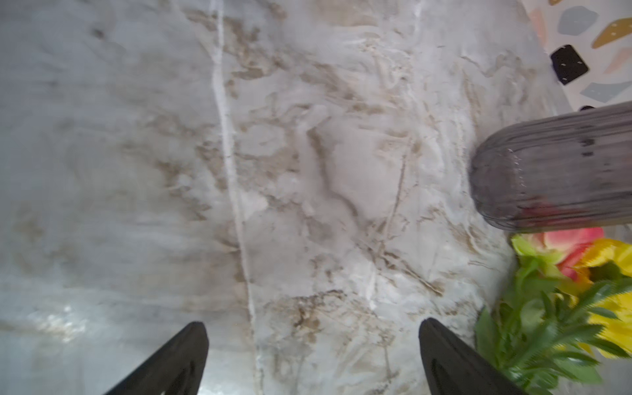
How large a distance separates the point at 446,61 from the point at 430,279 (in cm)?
20.5

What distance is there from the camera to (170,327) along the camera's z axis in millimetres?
121

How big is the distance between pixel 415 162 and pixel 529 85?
9.62 inches

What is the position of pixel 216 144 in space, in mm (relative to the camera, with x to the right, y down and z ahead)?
(-59, -35, 135)

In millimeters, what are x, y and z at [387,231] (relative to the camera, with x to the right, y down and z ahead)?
(62, 20, 185)

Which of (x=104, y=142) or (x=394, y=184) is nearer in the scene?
(x=104, y=142)

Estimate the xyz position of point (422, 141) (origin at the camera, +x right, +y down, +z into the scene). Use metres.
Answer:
(0.103, -0.056, 0.208)

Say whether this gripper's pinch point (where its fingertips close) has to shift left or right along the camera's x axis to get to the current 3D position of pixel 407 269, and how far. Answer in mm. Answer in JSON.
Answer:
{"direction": "right", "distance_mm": 81}

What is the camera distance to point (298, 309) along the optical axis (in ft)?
0.492

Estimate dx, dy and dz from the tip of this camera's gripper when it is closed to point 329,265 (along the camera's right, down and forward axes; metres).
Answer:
(0.012, -0.009, 0.066)

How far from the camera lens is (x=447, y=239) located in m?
0.214

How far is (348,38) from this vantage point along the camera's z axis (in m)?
0.179

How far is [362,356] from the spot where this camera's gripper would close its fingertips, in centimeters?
9.9

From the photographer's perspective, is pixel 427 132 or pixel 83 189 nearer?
pixel 83 189

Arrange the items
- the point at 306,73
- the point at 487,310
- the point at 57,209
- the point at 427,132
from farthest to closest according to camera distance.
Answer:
the point at 487,310 → the point at 427,132 → the point at 306,73 → the point at 57,209

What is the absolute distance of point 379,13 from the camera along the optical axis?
0.639 ft

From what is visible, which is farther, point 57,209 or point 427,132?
point 427,132

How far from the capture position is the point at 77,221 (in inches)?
4.27

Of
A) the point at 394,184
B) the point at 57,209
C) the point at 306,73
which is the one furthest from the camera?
the point at 394,184

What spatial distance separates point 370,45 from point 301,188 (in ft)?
0.438

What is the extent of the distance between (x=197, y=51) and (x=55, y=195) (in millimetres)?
102

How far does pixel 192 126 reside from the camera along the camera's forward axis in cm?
13.1

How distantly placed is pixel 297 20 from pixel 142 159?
0.137 meters

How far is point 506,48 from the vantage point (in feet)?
0.908

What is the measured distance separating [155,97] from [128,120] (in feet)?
0.061

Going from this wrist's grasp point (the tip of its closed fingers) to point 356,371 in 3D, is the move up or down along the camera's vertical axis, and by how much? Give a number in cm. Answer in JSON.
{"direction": "down", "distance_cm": 6.5}

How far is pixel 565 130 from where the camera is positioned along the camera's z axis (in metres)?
0.175
